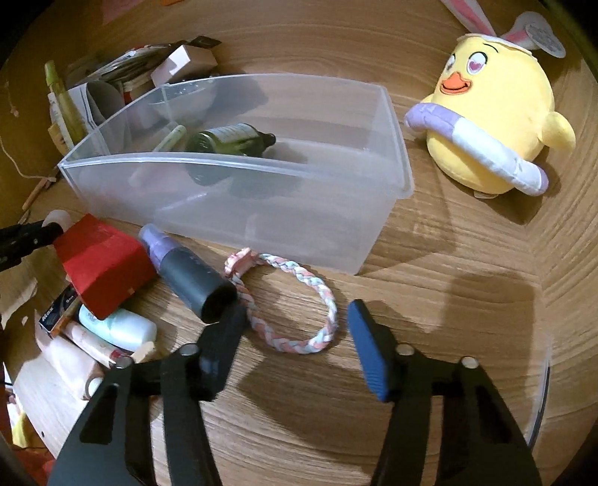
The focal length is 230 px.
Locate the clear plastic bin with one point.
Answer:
[374,209]

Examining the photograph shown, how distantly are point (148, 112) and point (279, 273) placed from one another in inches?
9.57

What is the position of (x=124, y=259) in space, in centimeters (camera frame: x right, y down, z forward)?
(-10.6, 0.7, 11.5)

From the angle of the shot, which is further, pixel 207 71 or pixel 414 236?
pixel 207 71

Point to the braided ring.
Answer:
[295, 303]

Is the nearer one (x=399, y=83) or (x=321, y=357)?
(x=321, y=357)

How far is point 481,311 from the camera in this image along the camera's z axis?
0.12m

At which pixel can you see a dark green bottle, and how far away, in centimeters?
(228, 142), 15.7 centimeters

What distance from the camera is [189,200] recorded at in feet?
0.39

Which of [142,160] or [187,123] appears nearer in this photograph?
[142,160]

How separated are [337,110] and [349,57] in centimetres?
12.0

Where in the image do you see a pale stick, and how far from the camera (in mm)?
(170, 138), 221 mm

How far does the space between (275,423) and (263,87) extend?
0.27 m

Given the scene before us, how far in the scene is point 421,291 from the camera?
13.2cm

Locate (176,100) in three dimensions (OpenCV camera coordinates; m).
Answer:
(-0.144, -0.180, 0.211)

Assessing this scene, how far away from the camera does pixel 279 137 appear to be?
0.773ft

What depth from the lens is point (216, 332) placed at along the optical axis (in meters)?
0.08

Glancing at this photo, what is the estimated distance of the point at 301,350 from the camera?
0.11 meters

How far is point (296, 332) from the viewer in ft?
0.39

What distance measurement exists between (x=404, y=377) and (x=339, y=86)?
0.731ft

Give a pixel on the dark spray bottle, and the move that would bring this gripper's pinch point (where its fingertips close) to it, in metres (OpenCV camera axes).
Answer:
[187, 269], offset (-0.059, -0.025, -0.015)

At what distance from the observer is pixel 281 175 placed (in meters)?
0.09

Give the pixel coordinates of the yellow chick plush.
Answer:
(493, 112)
